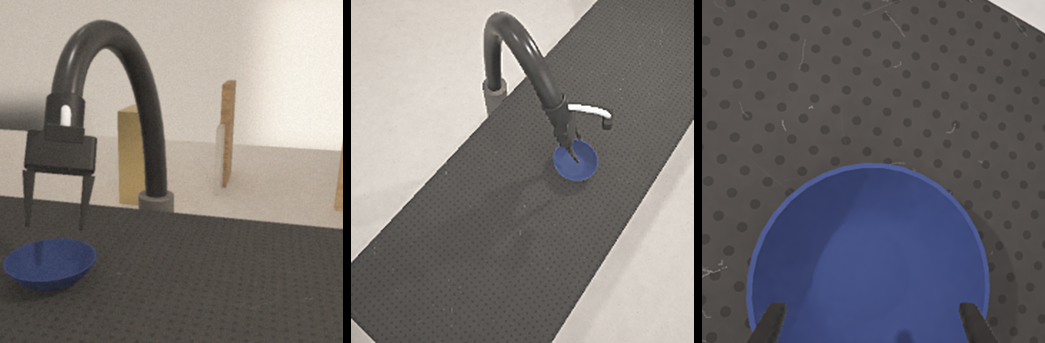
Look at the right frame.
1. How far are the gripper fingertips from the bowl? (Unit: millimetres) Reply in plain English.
From the end effector fingertips to the bowl it is 88 millimetres.
